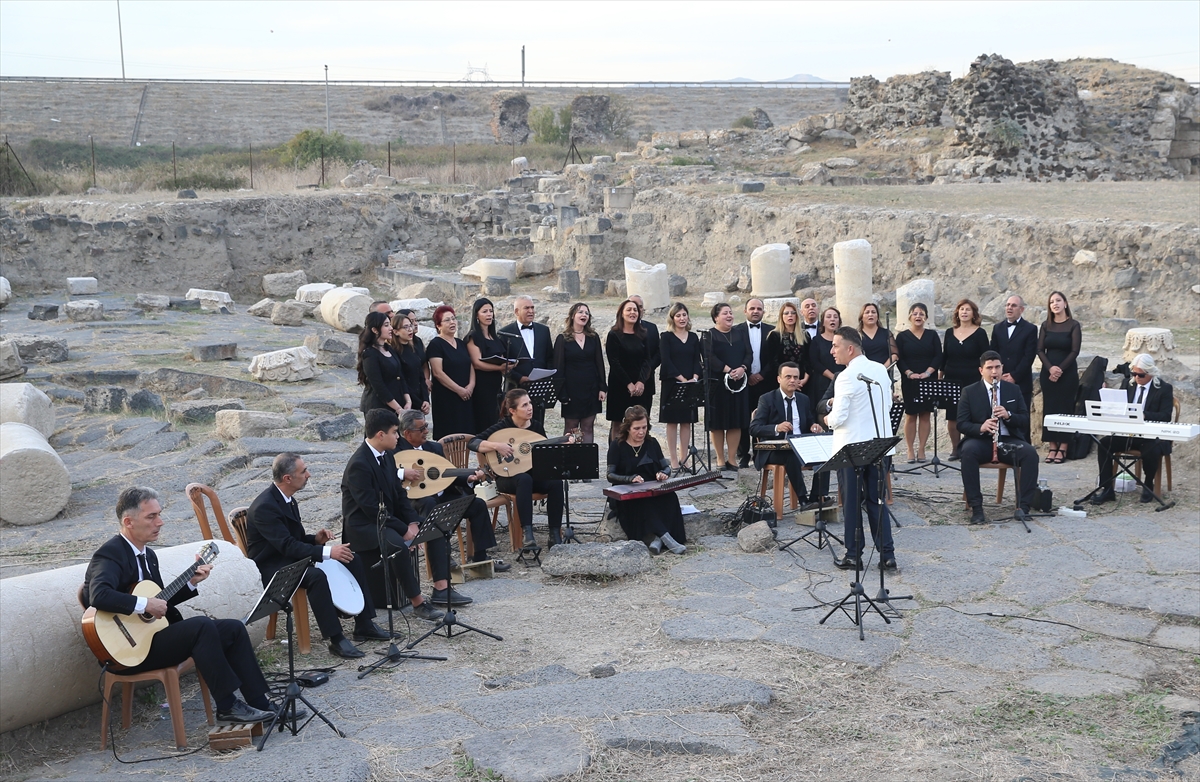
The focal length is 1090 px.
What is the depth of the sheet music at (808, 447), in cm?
810.9
